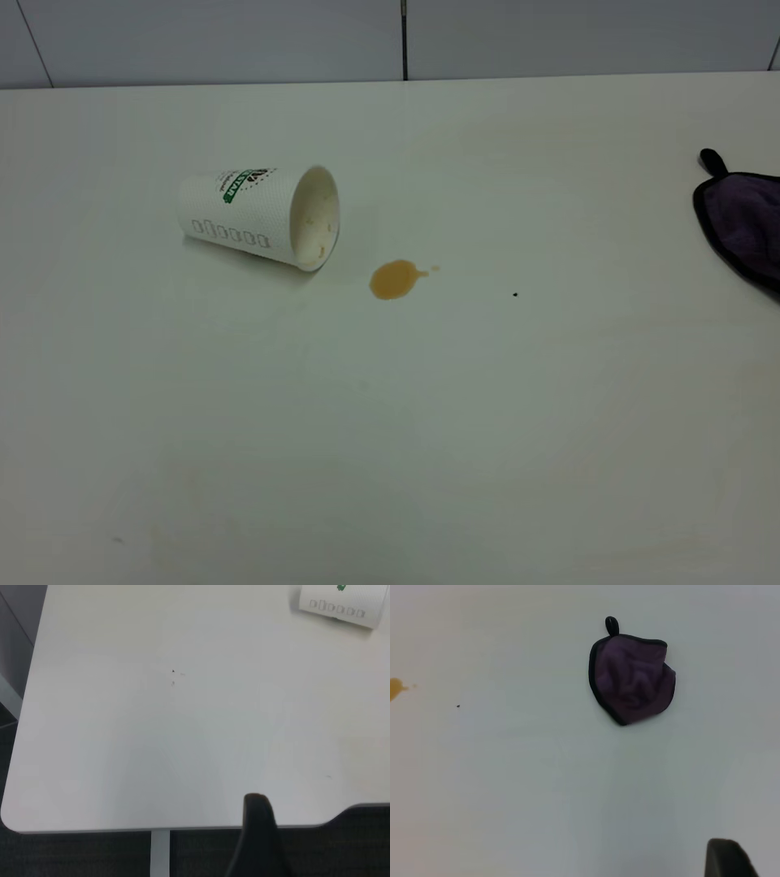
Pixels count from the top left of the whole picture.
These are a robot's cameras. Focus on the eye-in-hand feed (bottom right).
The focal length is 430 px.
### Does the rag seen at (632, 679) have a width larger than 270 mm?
No

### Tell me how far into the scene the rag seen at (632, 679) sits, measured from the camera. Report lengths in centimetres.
59.6 cm

